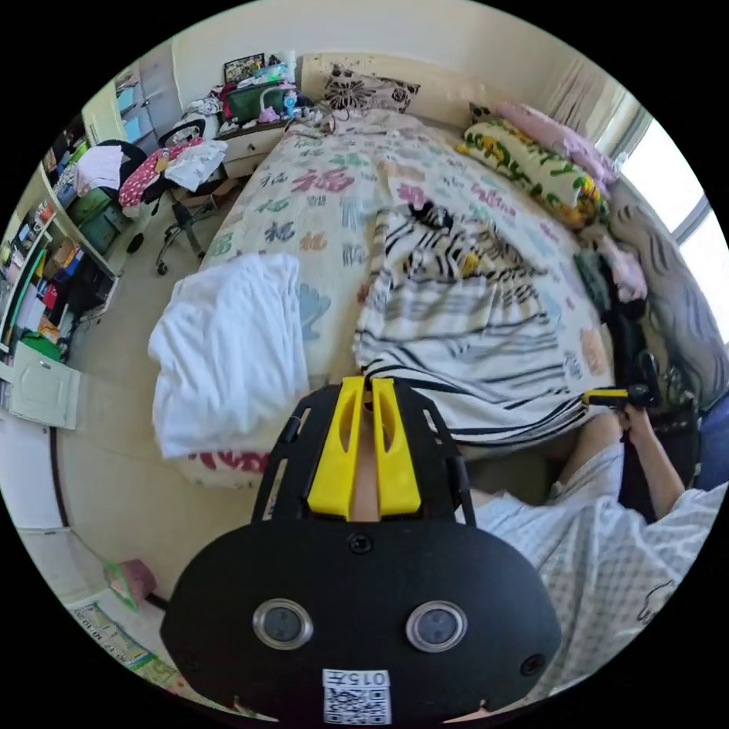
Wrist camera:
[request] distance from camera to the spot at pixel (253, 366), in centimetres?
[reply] It's 27.6 centimetres away.
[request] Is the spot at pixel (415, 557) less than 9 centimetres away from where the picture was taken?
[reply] yes
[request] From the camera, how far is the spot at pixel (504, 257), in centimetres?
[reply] I'd say 44.7 centimetres.
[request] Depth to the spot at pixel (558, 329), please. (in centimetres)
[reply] 41.3 centimetres from the camera.
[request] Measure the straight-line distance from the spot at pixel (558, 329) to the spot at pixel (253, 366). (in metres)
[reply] Straight line: 0.667 metres.
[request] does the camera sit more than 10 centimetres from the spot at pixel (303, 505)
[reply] no
